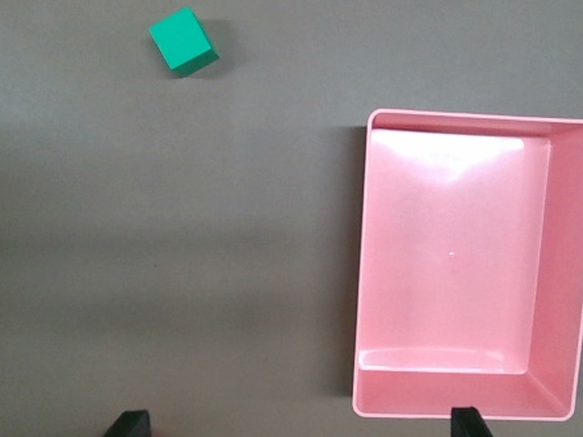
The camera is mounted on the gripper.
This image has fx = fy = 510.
- What's the depth of the spot at pixel column 370, row 276 in this frame?
- 61.1 centimetres
- What's the depth of the spot at pixel column 349, row 190 in this frame?
- 60.0 centimetres
- What's the depth of the spot at pixel column 235, row 286 in this frame?
- 62.2 centimetres
- What's the depth of the spot at pixel column 138, row 206 in this frame?
- 61.7 centimetres
- What's the depth of the spot at pixel column 80, row 93 in this frame?
- 60.4 centimetres
- What's the depth of the spot at pixel column 424, row 53 in this frame?
- 57.5 centimetres
- The spot at pixel column 405, row 201 — depth?
- 59.7 centimetres
- What is the direct line distance between the spot at pixel column 370, row 276 and the spot at pixel column 80, row 93?
- 39.8 centimetres
